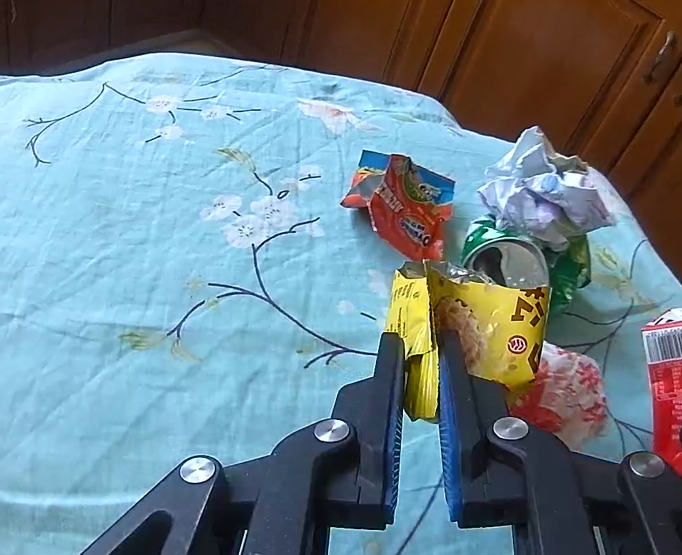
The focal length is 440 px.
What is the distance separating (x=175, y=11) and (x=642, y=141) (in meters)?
1.46

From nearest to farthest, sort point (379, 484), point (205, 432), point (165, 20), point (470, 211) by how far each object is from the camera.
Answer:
point (379, 484), point (205, 432), point (470, 211), point (165, 20)

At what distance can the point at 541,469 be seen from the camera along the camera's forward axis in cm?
6.1

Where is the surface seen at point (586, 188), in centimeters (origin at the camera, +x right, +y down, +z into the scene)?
(13.1, -4.7, 20.7)

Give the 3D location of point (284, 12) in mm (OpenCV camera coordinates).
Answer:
(-193, -750, 1101)

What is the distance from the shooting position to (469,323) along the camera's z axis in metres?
0.12

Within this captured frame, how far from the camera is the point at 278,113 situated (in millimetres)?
336

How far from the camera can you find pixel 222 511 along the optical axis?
0.208 feet

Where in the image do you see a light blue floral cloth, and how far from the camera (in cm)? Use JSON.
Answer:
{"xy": [92, 244], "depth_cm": 22.1}

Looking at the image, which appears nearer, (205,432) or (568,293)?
(205,432)

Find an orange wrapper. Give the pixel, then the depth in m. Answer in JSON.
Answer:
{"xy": [409, 208], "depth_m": 0.265}

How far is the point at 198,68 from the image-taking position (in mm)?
474

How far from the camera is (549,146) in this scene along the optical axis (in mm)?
230

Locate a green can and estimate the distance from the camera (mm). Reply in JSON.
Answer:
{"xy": [509, 258], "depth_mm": 232}

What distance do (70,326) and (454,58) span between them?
2.988ft

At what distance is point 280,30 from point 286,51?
0.225 feet

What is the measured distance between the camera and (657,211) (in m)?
0.71

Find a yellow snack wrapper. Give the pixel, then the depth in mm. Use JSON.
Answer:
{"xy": [484, 323], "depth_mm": 121}

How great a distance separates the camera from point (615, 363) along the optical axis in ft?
0.79

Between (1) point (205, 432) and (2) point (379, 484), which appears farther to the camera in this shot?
(1) point (205, 432)

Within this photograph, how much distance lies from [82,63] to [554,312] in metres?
1.51
